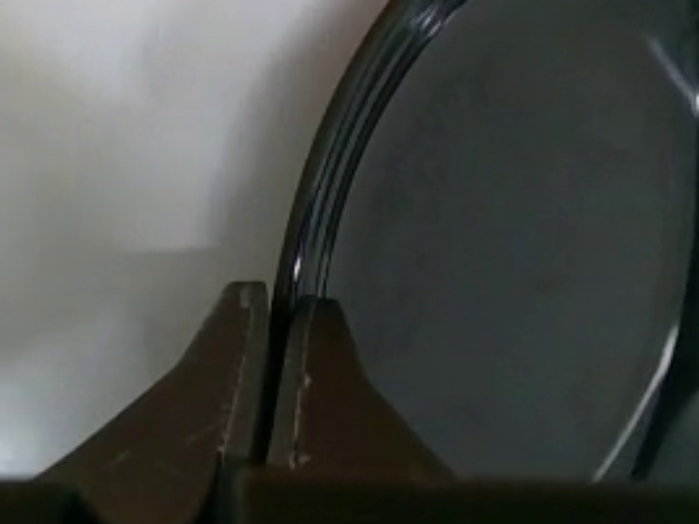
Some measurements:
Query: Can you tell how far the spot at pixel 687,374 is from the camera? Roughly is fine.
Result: 24 centimetres
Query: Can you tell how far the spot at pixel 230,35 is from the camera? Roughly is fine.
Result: 16 centimetres
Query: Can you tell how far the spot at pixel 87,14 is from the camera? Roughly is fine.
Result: 14 centimetres
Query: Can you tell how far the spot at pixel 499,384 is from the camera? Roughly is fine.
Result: 20 centimetres
